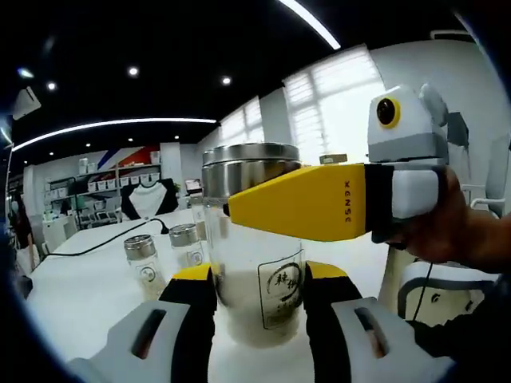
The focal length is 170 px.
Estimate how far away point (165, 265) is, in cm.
27.0
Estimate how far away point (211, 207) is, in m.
0.075
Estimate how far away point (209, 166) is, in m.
0.071
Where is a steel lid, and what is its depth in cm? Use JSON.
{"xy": [263, 151], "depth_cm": 6.7}
